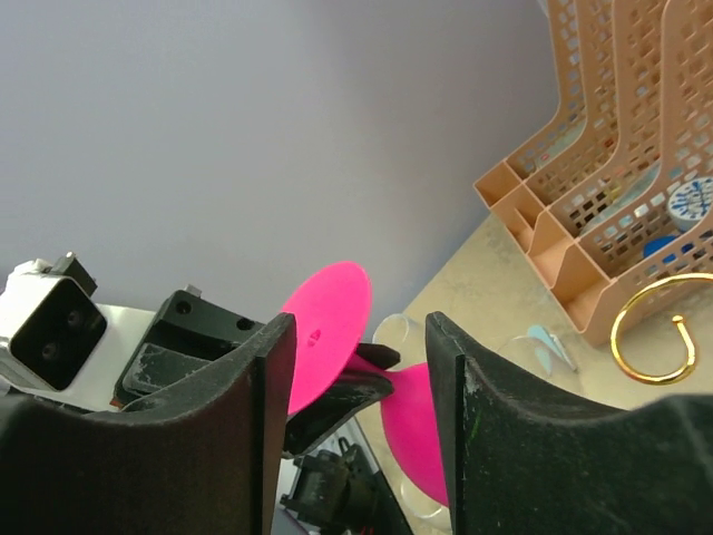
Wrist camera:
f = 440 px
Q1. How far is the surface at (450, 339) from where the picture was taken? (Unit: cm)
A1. 11.3

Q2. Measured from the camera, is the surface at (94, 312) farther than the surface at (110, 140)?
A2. no

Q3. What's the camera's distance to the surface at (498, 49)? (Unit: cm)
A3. 73.4

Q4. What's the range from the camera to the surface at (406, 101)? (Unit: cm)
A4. 72.3

